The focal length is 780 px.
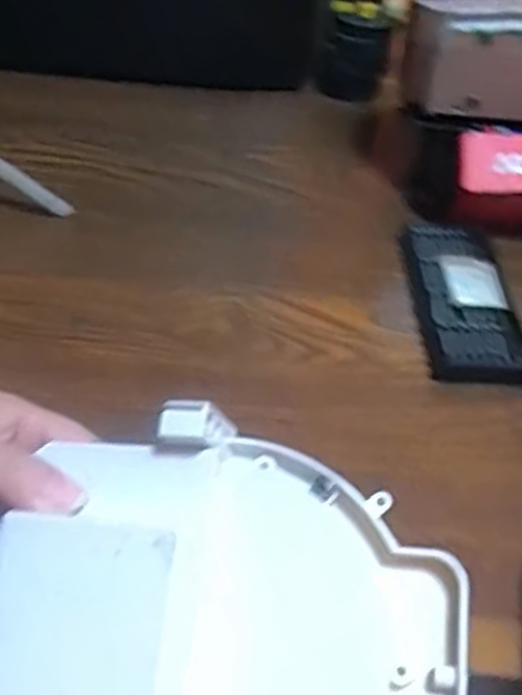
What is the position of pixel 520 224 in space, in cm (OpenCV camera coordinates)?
(20.4, -9.7, 62.1)

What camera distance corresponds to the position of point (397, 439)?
460 mm

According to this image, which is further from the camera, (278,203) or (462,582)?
(278,203)

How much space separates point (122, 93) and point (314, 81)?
0.198m

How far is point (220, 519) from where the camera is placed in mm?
271

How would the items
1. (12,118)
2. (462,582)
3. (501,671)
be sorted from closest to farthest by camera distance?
(462,582)
(501,671)
(12,118)

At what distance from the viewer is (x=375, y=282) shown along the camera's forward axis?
567mm

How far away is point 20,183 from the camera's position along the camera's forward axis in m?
0.596

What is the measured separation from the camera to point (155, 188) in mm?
651

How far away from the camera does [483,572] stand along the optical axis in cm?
39.5

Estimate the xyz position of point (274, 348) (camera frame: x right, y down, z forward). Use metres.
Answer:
(0.009, 0.000, 0.507)

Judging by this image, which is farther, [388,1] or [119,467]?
[388,1]

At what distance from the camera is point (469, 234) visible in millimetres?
603

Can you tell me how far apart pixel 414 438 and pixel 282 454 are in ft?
0.635

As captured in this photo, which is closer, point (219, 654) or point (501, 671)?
point (219, 654)

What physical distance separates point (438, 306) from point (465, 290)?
2.5cm

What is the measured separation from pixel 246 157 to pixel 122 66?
286 millimetres

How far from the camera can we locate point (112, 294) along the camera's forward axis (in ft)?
1.736

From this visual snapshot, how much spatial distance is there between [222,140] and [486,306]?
312mm

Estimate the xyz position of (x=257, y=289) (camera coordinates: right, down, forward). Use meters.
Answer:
(-0.002, -0.041, 0.550)

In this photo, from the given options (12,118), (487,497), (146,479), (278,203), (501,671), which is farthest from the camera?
(12,118)

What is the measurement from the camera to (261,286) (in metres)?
0.555

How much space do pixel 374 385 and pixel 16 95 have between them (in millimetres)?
479
